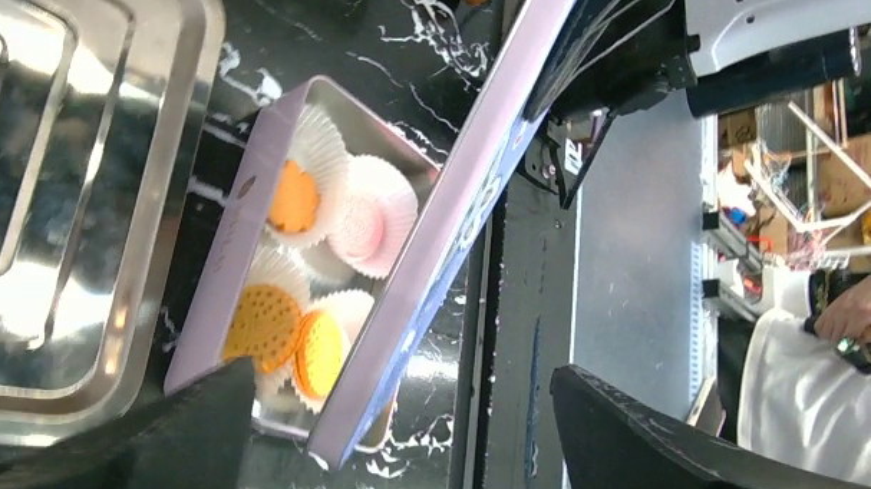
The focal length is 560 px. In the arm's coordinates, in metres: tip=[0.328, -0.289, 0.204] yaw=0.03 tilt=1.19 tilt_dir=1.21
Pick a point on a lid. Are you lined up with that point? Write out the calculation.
Lid: pixel (85, 55)
Going straight down, the gripper lands at: (354, 377)
Gap right in the image ≈ -0.048 m
Gap up in the image ≈ 0.157 m
Image right, in the arm's axes = (cos(yaw), sin(yaw)) = (cos(0.03), sin(0.03)) = (1.000, 0.030)
Image up, in the arm's axes = (-sin(yaw), cos(yaw)) = (-0.030, 1.000)
Move = gap right · image right + gap up · image up = -0.048 · (1.000, 0.030) + 0.157 · (-0.030, 1.000) = (-0.053, 0.156) m
Target = tip + move = (0.328, -0.289) + (-0.053, 0.156) = (0.275, -0.133) m
Length of the move = √((-0.053)² + 0.156²) = 0.165 m
Lined up (within 0.02 m)? 0.165 ≥ 0.02, so no
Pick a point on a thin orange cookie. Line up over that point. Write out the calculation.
Thin orange cookie: pixel (320, 347)
Going straight down, the gripper lands at: (354, 377)
Gap right in the image ≈ 0.084 m, after correcting for the viewing angle (in raw pixels, the point is left of the landing spot)
Gap up in the image ≈ 0.022 m
Image right, in the arm's axes = (cos(yaw), sin(yaw)) = (cos(0.03), sin(0.03)) = (1.000, 0.030)
Image up, in the arm's axes = (-sin(yaw), cos(yaw)) = (-0.030, 1.000)
Move = gap right · image right + gap up · image up = 0.084 · (1.000, 0.030) + 0.022 · (-0.030, 1.000) = (0.083, 0.025) m
Target = tip + move = (0.328, -0.289) + (0.083, 0.025) = (0.411, -0.264) m
Length of the move = √(0.083² + 0.025²) = 0.087 m
Lined up before the move (within 0.02 m)? 0.087 ≥ 0.02, so no
